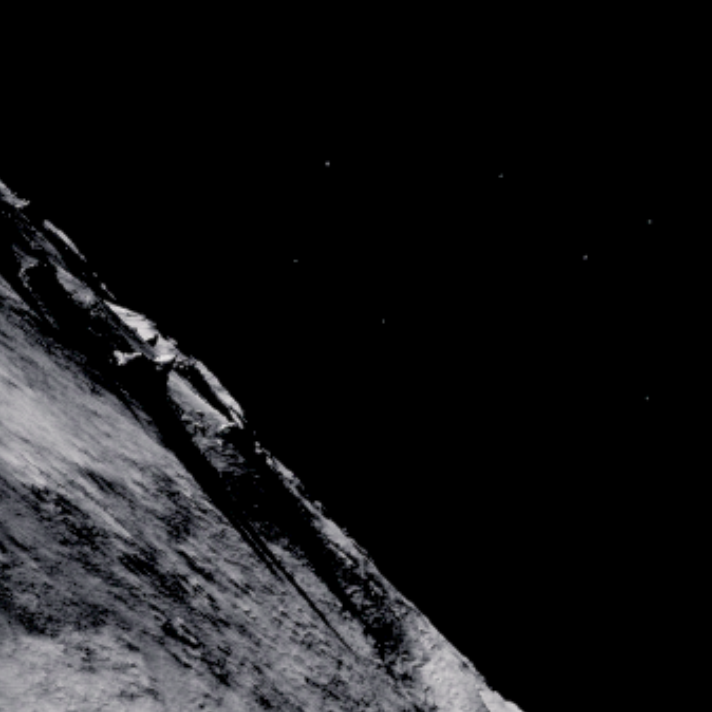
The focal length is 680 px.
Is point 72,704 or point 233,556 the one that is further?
point 233,556

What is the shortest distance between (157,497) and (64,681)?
84.8 ft

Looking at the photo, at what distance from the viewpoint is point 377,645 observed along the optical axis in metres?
59.2

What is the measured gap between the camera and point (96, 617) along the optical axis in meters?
12.9

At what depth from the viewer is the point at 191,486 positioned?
149 ft

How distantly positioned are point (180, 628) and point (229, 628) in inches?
286

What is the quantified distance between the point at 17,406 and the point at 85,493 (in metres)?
5.06

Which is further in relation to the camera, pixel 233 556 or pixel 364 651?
pixel 364 651

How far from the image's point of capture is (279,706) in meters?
22.6

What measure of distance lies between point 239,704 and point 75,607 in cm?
733

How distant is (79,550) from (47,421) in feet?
43.0

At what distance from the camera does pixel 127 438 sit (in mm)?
41251

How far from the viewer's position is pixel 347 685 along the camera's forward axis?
38485 millimetres

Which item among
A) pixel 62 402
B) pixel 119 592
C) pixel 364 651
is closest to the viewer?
pixel 119 592

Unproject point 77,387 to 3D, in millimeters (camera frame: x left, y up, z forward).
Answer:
(17807, -2112, 40980)

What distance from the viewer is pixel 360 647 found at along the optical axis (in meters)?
52.8

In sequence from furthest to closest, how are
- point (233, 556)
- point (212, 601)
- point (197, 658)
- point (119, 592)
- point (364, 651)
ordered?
point (364, 651)
point (233, 556)
point (212, 601)
point (197, 658)
point (119, 592)

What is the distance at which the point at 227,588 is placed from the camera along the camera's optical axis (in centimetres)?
3118

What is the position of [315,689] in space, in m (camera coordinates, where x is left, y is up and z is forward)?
(2.04, -16.40, 31.47)

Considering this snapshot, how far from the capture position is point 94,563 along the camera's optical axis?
608 inches

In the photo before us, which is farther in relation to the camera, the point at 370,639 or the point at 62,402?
the point at 370,639

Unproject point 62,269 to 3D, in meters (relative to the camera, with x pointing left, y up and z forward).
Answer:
(28.11, 8.02, 62.35)

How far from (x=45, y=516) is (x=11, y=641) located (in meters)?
5.94
